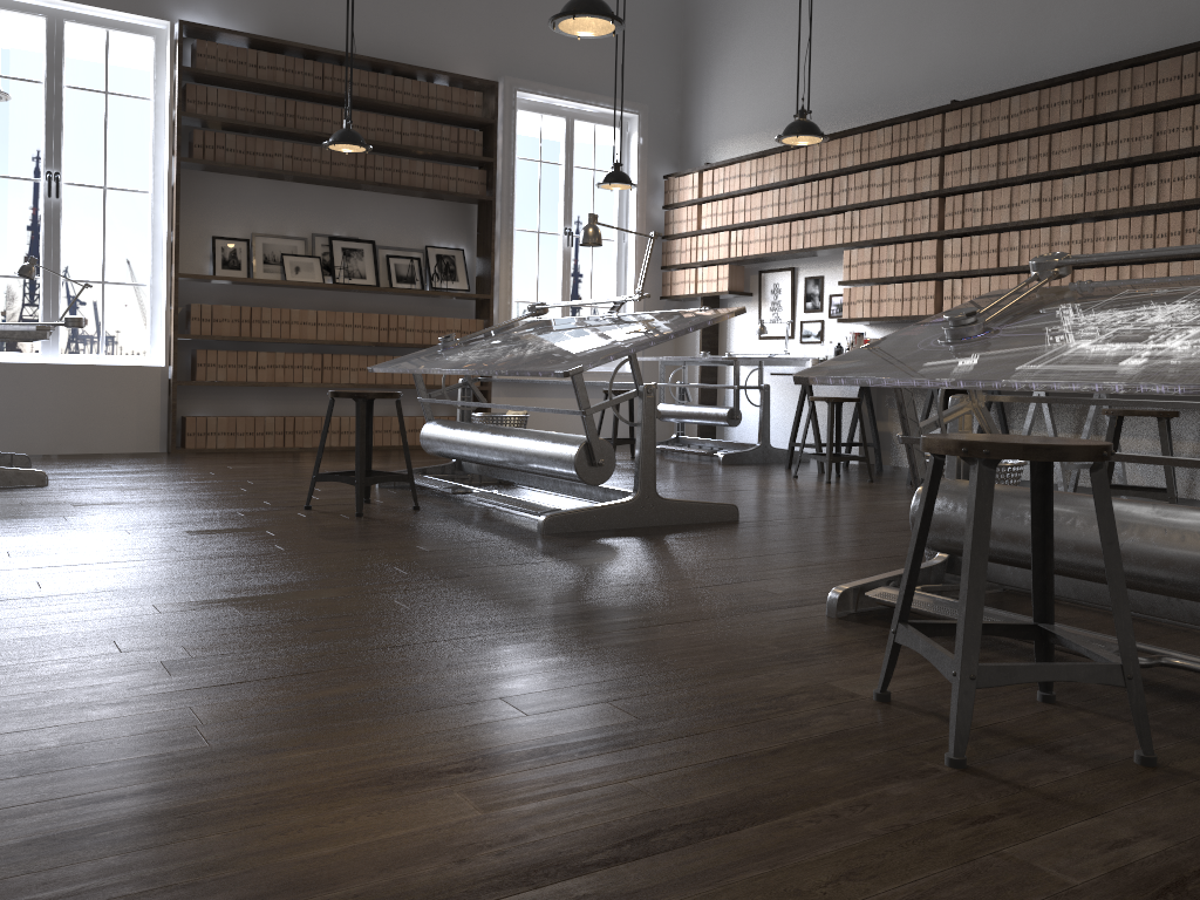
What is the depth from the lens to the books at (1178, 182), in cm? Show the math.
Edge pixels: (1177, 160), (1177, 200)
Physical span parallel to the image plane ≈ 21.8 cm
Apparent span = 200 − 160 = 40 px
Focal length ≈ 1040 px
Distance from the camera = focal length × physical span / apparent span = 1040 × 21.8 / 40 = 566.8 cm
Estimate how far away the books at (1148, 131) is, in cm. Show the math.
Edge pixels: (1147, 114), (1147, 154)
Physical span parallel to the image plane ≈ 22.0 cm
Apparent span = 154 − 114 = 40 px
Distance from the camera = focal length × physical span / apparent span = 1040 × 22.0 / 40 = 572.0 cm
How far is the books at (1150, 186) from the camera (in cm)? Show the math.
Edge pixels: (1151, 164), (1153, 203)
Physical span parallel to the image plane ≈ 21.8 cm
Apparent span = √((1153 − 1151)² + (203 − 164)²) = 39 px
Distance from the camera = focal length × physical span / apparent span = 1040 × 21.8 / 39 = 581.3 cm
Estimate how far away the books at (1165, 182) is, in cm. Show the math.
Edge pixels: (1165, 161), (1164, 202)
Physical span parallel to the image plane ≈ 22.1 cm
Apparent span = √((1165 − 1164)² + (202 − 161)²) = 41 px
Distance from the camera = focal length × physical span / apparent span = 1040 × 22.1 / 41 = 560.6 cm
